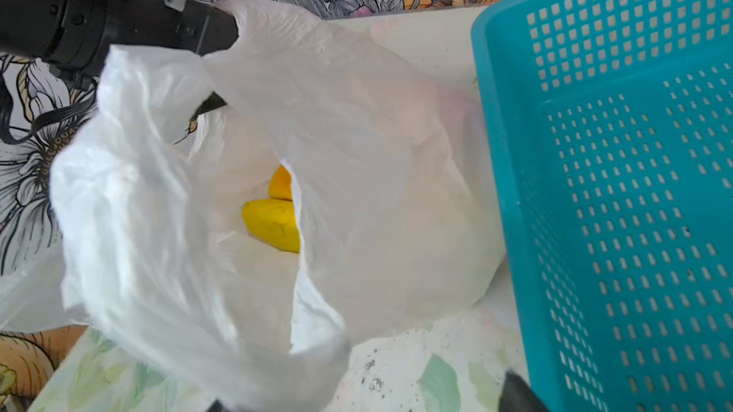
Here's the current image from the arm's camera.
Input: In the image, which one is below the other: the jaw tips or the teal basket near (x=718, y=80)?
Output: In the image, the jaw tips are below the teal basket near (x=718, y=80).
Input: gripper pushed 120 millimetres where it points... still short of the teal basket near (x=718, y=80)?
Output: yes
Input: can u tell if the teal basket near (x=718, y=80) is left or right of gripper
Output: Right, judging by the image.
